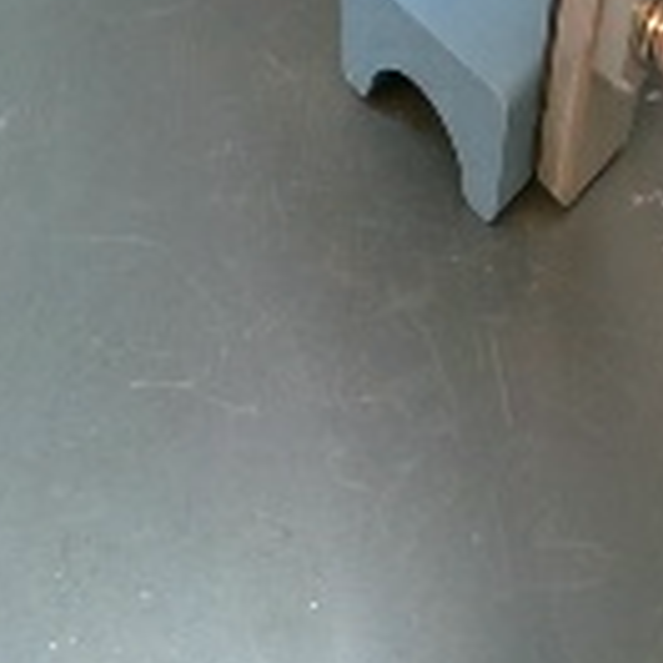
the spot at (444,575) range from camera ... 10.9 cm
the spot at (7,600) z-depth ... 11.5 cm
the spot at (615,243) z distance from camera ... 12.9 cm
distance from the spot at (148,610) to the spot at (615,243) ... 8.4 cm
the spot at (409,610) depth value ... 10.7 cm
